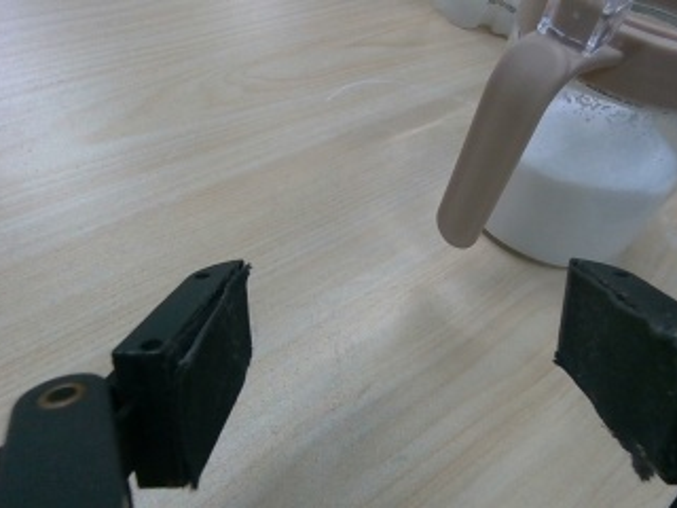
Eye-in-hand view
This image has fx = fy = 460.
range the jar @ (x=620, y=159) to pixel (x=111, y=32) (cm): 27.5
